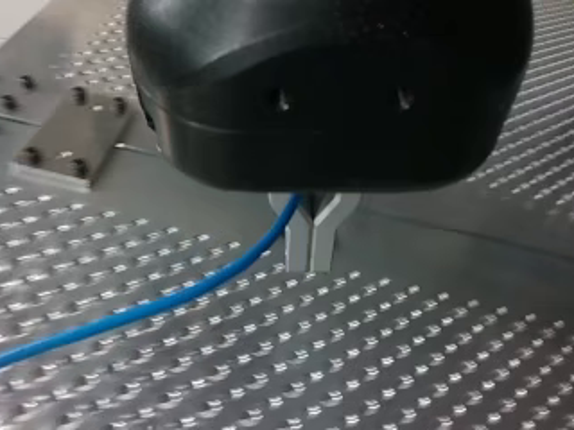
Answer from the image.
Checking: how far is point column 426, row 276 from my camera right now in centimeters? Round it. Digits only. 36
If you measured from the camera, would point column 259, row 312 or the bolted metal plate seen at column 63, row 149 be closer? point column 259, row 312
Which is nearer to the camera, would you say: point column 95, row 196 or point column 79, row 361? point column 79, row 361
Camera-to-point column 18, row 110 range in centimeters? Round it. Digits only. 39
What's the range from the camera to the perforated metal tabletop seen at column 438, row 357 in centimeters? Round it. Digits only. 32
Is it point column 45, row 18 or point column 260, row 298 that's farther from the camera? point column 45, row 18
